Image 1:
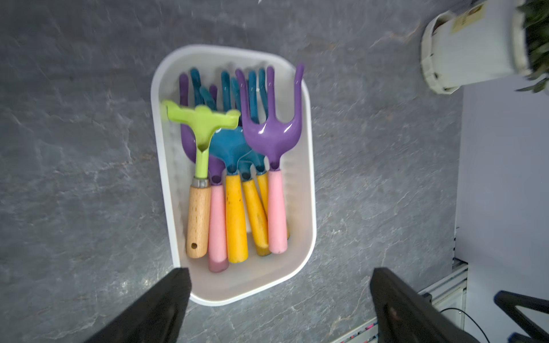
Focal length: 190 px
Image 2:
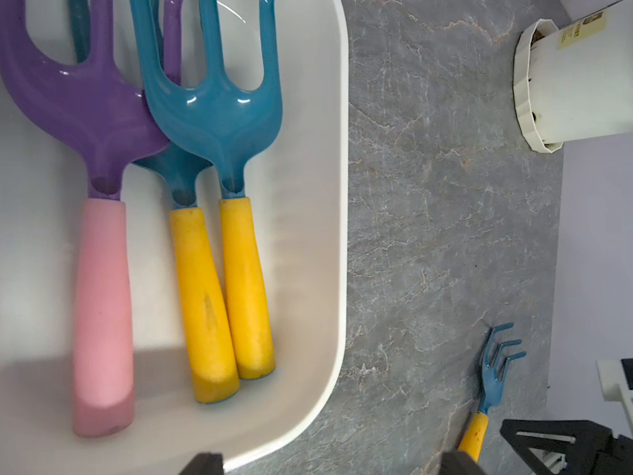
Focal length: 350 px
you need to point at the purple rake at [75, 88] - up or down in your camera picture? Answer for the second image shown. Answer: Up.
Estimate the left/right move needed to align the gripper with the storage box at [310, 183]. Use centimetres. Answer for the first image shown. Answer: 4.2 cm to the right, roughly.
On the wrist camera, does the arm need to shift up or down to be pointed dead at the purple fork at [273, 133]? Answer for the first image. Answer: Up in the wrist-cam view.
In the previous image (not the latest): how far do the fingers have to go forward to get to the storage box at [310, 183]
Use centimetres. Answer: Estimated 14.3 cm.
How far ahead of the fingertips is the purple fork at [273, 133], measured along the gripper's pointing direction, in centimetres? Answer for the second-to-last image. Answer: Around 15.5 cm forward.
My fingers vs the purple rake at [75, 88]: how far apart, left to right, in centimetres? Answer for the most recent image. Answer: Probably 10.7 cm to the left.
